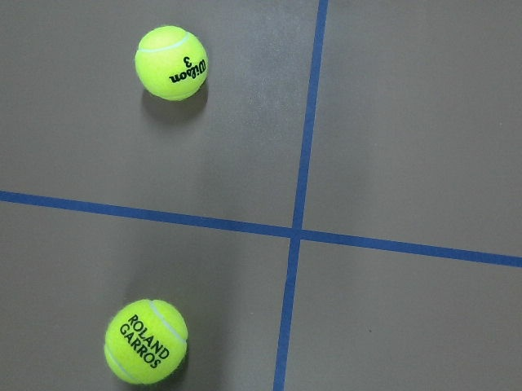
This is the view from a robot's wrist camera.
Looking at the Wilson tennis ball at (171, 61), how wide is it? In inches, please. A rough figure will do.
3 inches
